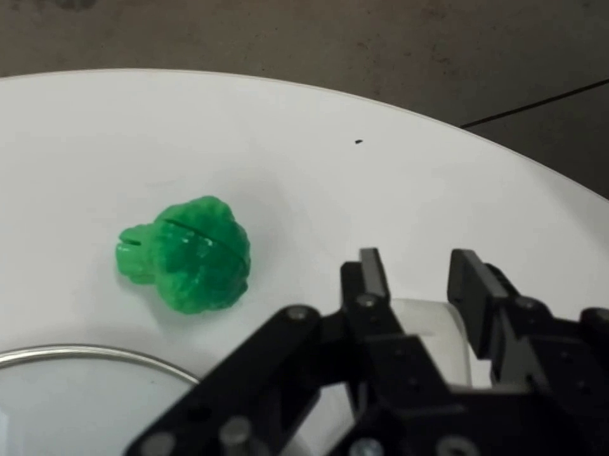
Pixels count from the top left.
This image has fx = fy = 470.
Checking point column 465, row 90 against point column 81, row 332, the farther from the camera turns out to be point column 465, row 90.
Between point column 81, row 332 and point column 589, row 399, the distance is 9.0 in.
The camera sees point column 287, row 61 at a depth of 42.0 in.
